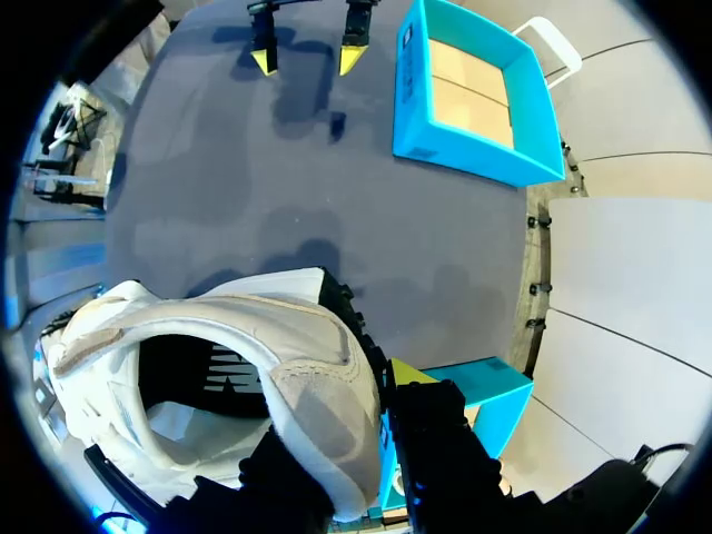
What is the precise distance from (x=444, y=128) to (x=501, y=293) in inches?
14.70

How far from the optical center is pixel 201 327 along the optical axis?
7.4 centimetres

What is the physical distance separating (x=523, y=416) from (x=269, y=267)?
2.387m

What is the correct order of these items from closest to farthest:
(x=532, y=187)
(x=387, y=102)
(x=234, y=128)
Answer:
(x=234, y=128), (x=387, y=102), (x=532, y=187)

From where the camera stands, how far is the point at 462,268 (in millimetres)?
432

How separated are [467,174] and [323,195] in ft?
0.917

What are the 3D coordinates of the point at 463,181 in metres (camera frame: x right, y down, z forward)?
(0.178, -0.178, 0.405)

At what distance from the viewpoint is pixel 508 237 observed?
1.473 feet

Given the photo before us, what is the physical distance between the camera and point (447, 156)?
0.337 m

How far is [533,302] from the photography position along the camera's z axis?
1516 millimetres

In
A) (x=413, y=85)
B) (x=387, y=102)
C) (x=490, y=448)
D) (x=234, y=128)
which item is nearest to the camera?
(x=413, y=85)

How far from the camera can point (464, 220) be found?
418mm

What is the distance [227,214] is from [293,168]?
133 mm

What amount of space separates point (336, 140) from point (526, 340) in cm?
198.0

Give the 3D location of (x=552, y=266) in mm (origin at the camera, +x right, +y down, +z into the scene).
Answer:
(1327, -53, 1348)

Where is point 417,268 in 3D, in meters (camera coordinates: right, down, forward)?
(0.082, -0.009, 0.411)

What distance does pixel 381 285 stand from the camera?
0.402 m

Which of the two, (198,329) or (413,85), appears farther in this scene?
(413,85)

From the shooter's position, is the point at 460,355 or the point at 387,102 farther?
the point at 460,355

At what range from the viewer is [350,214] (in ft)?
1.220

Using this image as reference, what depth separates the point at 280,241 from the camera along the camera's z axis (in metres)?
0.355

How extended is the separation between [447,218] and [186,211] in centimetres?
47.7

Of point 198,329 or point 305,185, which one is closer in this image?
point 198,329
